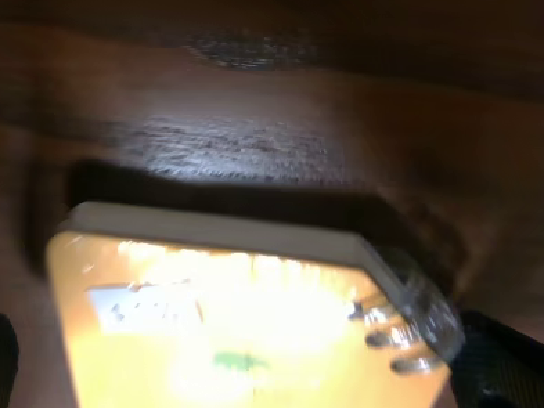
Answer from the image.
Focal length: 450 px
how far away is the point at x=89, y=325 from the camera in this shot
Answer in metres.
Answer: Close to 0.094 metres.
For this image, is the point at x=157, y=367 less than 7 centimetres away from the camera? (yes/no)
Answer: No
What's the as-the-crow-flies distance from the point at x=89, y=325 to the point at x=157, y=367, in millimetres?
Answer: Somewhere around 18 millimetres.
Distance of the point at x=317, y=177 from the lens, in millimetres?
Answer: Depth: 86 millimetres.
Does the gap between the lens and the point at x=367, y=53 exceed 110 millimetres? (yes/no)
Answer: No
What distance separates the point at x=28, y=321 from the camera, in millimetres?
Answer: The camera is 111 millimetres from the point at x=28, y=321.
